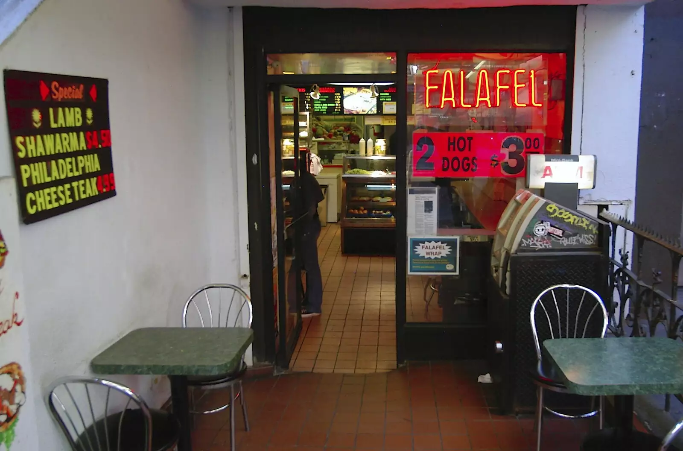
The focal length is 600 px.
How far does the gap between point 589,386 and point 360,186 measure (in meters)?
7.16

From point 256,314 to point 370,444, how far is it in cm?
158

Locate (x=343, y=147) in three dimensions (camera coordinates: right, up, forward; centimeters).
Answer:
(5, 171, 1308)

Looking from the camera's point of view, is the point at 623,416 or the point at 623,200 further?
the point at 623,200

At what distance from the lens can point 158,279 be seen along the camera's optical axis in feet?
12.8

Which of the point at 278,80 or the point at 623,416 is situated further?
the point at 278,80

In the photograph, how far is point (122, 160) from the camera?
342 cm

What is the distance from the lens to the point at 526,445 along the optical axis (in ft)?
12.5

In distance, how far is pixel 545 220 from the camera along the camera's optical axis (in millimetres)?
3998

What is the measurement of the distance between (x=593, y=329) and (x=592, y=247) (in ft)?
1.84

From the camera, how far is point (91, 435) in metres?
2.93

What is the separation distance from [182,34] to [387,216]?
5.59m

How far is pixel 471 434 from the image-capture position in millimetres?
3994

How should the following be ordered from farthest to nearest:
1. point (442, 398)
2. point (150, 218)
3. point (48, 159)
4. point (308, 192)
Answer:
point (308, 192) → point (442, 398) → point (150, 218) → point (48, 159)

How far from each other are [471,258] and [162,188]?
2603mm

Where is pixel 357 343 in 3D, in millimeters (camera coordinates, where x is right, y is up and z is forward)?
(150, -1133, 5762)

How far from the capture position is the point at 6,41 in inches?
94.6

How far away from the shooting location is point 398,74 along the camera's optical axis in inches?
187

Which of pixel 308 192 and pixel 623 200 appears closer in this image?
pixel 623 200

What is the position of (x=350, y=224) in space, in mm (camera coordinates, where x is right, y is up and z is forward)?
(139, 10, 9477)

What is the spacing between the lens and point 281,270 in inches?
202

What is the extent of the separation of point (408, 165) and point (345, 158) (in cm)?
512

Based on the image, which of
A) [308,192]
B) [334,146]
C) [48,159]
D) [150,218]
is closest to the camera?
[48,159]
